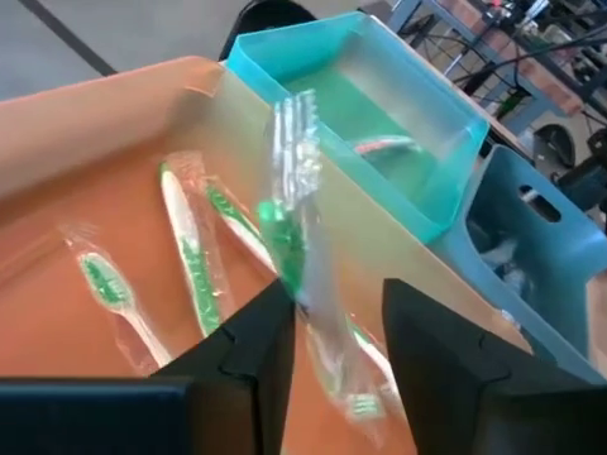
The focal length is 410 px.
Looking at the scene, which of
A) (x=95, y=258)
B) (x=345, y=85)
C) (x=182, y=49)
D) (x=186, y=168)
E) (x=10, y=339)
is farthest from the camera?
(x=182, y=49)

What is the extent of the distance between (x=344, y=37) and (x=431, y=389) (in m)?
0.437

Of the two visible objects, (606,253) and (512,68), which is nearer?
(606,253)

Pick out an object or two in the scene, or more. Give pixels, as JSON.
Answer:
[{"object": "green-handled toothbrush", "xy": [290, 221]}]

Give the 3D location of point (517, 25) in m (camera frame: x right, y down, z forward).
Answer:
(0.739, -0.695, 1.405)

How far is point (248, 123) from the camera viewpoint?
0.807 feet

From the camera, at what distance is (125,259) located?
0.200 meters

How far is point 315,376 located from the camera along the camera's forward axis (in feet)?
0.719

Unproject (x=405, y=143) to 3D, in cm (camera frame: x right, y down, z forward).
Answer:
(10.7, -8.9, 43.3)

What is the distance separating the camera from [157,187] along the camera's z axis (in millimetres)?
238

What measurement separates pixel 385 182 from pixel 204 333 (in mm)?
136

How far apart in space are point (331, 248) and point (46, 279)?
0.507 feet

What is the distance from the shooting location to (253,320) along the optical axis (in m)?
0.078

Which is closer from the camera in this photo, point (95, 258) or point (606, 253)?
point (95, 258)

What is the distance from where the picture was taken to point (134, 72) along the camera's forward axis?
200 mm

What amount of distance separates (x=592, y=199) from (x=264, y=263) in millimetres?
498

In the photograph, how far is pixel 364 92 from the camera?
47.5cm

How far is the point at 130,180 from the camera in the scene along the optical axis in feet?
0.754
